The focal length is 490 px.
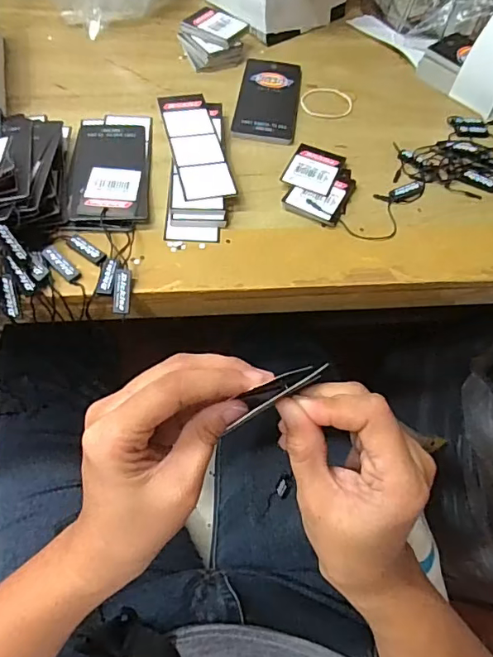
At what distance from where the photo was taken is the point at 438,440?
2.226 ft

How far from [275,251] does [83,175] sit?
0.480ft

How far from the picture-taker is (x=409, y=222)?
1.170 feet

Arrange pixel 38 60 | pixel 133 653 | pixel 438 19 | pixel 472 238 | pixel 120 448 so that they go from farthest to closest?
pixel 438 19 > pixel 38 60 > pixel 472 238 > pixel 133 653 > pixel 120 448

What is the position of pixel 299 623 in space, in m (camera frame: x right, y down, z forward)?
(0.039, 0.217, 0.360)

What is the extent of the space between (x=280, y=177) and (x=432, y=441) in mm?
471

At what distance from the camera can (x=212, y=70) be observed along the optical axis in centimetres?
43.8

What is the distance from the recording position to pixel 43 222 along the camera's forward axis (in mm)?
317

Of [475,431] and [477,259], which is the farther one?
[475,431]

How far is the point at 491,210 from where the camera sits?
0.37 metres

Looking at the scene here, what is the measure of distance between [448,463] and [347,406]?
0.75 m

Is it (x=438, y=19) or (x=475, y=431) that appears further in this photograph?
(x=475, y=431)

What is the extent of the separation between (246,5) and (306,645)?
0.53 meters

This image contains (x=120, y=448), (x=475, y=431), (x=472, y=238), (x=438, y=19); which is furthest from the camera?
(x=475, y=431)

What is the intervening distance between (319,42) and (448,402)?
2.296 ft

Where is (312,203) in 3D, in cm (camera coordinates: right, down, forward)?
(4.7, -8.9, 34.9)

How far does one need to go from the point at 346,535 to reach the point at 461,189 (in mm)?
285

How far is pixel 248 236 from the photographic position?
1.108ft

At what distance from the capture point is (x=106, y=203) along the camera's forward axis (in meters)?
0.33

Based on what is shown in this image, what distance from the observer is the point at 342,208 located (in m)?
0.36

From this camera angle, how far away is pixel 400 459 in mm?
201

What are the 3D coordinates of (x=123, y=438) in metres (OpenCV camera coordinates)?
(-0.050, 0.045, 0.199)

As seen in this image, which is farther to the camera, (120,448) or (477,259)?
(477,259)
